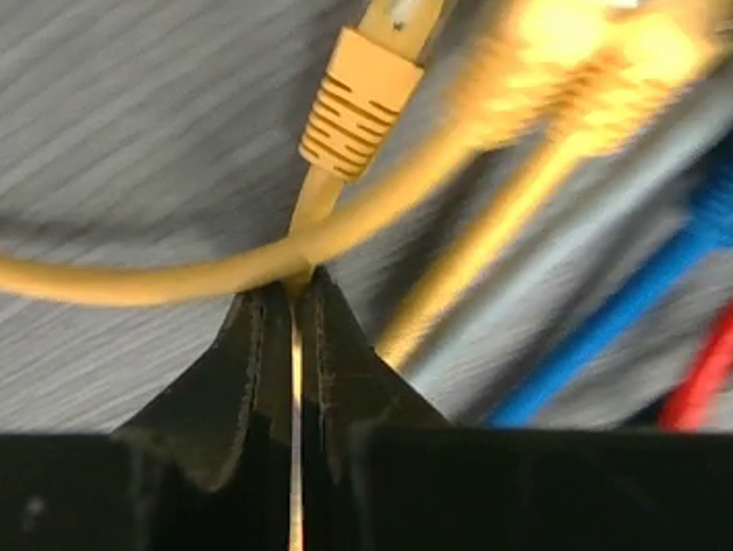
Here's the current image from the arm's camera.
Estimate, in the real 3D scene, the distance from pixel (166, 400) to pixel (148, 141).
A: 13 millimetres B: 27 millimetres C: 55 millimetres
C
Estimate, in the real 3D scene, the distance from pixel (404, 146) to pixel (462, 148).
14 millimetres.
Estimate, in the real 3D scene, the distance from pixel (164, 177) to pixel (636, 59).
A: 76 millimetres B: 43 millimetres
A
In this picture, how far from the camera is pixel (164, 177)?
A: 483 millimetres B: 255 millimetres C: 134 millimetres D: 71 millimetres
C
